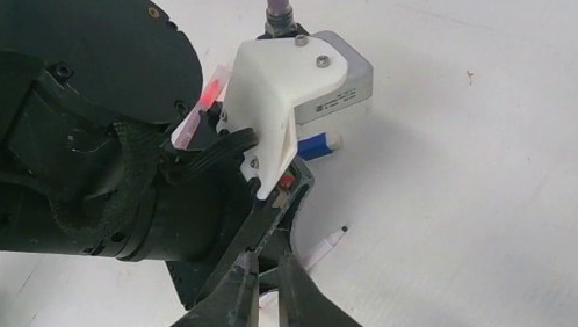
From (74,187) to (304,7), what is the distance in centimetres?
32.6

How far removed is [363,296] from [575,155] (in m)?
0.15

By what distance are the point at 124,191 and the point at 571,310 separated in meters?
0.23

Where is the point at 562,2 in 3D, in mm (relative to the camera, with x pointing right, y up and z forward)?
(176, 103, 336)

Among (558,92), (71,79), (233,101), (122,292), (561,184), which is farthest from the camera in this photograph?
(122,292)

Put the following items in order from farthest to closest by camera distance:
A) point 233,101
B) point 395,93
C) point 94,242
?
point 395,93
point 233,101
point 94,242

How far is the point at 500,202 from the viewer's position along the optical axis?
0.30m

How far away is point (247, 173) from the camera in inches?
9.42

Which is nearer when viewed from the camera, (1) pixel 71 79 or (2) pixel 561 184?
(1) pixel 71 79

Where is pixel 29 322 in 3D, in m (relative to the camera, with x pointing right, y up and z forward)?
(-0.250, -0.153, 0.461)

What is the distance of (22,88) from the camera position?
0.463 feet

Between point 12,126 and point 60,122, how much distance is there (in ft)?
0.06

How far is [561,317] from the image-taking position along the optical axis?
263mm

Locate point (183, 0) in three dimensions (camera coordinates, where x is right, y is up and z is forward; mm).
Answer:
(-111, 171, 538)

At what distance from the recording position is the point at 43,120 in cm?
14.8

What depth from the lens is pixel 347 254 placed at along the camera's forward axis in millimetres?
335

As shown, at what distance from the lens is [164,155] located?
0.22 meters

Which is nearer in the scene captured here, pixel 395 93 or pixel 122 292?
pixel 395 93

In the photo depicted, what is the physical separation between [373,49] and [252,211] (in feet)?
0.69

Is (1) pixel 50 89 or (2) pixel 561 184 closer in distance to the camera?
(1) pixel 50 89

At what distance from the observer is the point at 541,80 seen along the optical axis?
322 millimetres

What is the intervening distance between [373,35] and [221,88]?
0.465ft

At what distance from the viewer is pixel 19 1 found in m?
0.14
